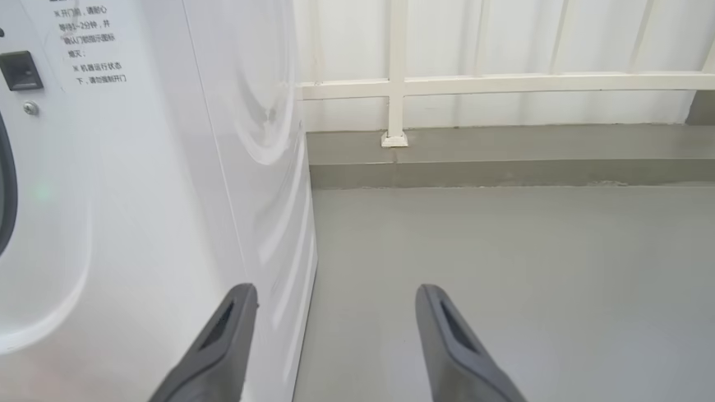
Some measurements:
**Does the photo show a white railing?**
yes

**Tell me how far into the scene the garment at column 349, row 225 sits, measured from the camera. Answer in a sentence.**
I can't spot any garment.

